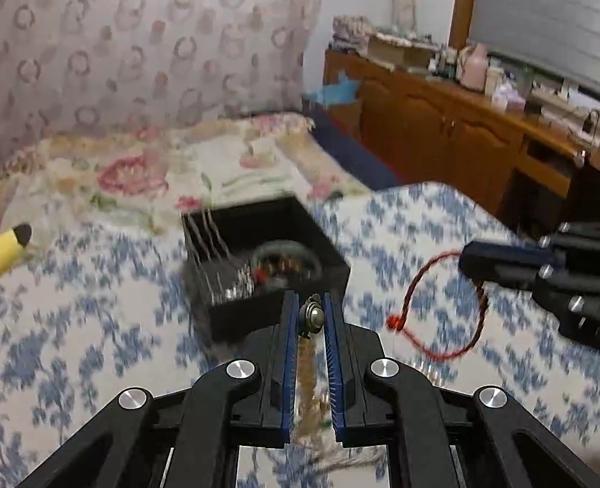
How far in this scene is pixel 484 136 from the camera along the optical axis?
4.307 feet

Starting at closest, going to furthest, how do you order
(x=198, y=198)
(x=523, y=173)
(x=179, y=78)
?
1. (x=198, y=198)
2. (x=523, y=173)
3. (x=179, y=78)

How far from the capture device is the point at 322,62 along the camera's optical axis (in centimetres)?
220.4

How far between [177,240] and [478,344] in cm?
34.9

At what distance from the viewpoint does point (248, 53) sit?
1929mm

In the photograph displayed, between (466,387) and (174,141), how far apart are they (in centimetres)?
131.5

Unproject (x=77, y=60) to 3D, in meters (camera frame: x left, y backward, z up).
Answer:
(1.272, -1.477, 0.994)

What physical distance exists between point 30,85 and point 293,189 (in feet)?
5.631

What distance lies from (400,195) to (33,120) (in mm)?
2100

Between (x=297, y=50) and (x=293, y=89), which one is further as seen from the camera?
(x=293, y=89)

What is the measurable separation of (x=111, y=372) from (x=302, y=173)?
0.971m

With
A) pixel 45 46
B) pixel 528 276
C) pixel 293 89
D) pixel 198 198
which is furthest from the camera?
pixel 293 89

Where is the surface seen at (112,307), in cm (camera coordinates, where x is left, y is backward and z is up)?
(18.7, -31.1, -6.7)

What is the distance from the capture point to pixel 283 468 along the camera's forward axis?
215 mm

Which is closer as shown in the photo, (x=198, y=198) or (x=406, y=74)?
(x=198, y=198)

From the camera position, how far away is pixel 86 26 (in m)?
1.387

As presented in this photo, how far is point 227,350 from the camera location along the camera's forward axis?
11.53 inches

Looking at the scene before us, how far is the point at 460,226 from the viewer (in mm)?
463

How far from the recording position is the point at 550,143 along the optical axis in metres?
1.045

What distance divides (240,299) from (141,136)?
128.8 cm

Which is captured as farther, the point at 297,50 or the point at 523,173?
the point at 297,50

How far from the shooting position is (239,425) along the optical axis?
7.0 centimetres

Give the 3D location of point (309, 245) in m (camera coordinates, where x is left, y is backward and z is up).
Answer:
(-0.010, -0.375, -0.002)
